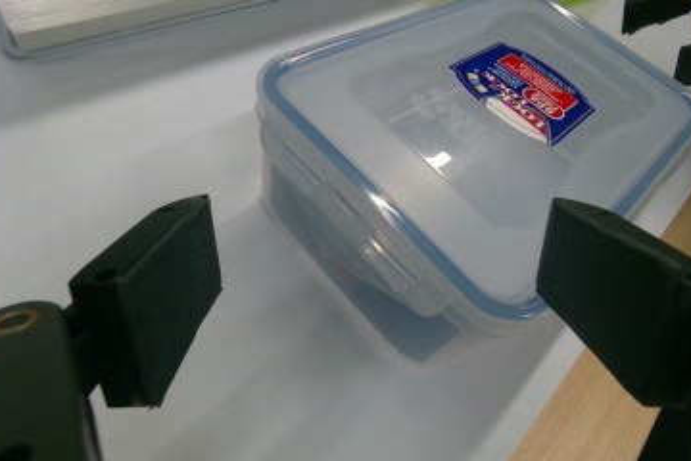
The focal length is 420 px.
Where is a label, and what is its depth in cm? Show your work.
Pixel: (523, 91)
Opposite edges: (475, 55), (573, 128)
Size in the image = √((573 − 475)² + (128 − 55)²) = 122 px
Physical size ≈ 5.0 cm
Distance from the camera = focal length × physical size ÷ size in the image = 420 × 5.0 ÷ 122 = 17.2 cm
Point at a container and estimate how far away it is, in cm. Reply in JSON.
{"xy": [471, 110], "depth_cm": 15.2}
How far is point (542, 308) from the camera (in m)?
0.12
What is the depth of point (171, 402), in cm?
14.0
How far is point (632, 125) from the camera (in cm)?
17.7
